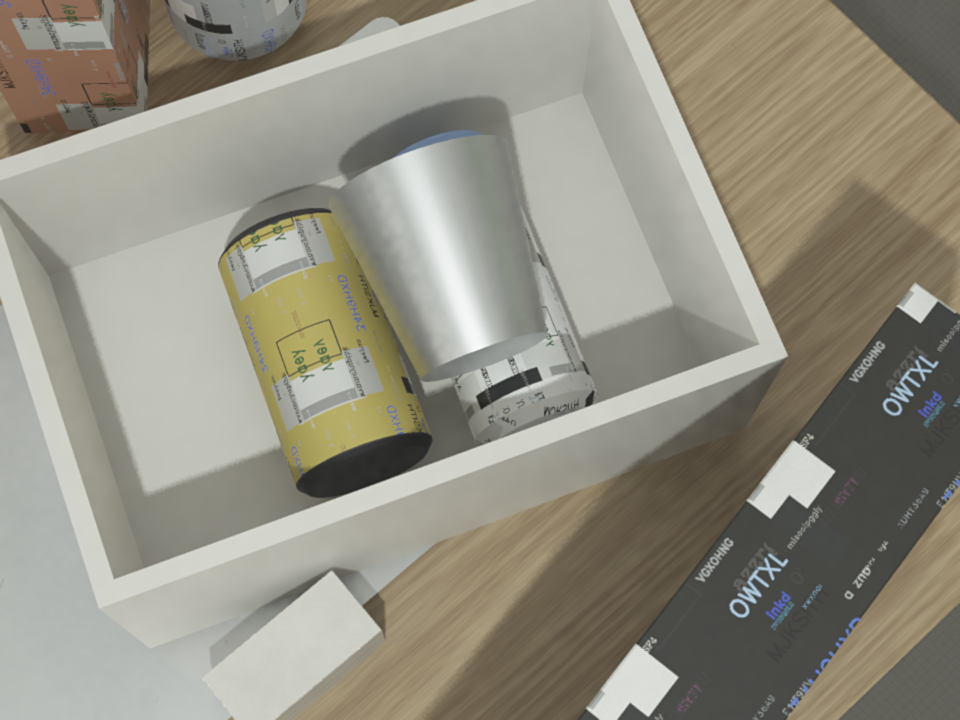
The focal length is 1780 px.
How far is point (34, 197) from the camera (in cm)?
78.9
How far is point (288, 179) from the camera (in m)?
0.871
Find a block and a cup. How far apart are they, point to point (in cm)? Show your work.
Block: at (296, 655), depth: about 78.5 cm
Cup: at (446, 253), depth: about 74.2 cm
Difference in the image plane: about 18.7 cm
Depth difference = 78.5 - 74.2 = 4.3 cm
Total distance = sqrt(difference in the image plane^2 + depth difference^2) = sqrt(18.7^2 + 4.3^2) = 19.2 cm
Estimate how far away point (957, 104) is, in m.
1.914
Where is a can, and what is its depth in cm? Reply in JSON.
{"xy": [323, 354], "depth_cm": 79.4}
